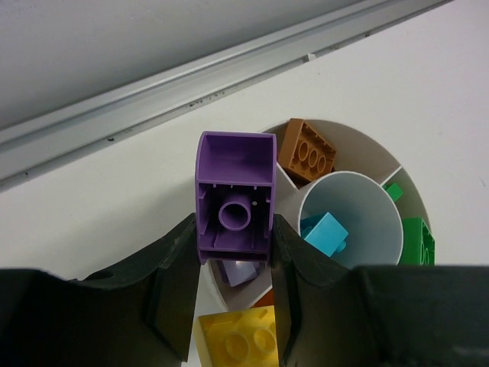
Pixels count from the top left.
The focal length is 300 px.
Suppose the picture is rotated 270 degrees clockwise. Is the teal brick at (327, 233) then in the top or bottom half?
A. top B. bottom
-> A
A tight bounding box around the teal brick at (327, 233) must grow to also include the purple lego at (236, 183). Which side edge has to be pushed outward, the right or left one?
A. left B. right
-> A
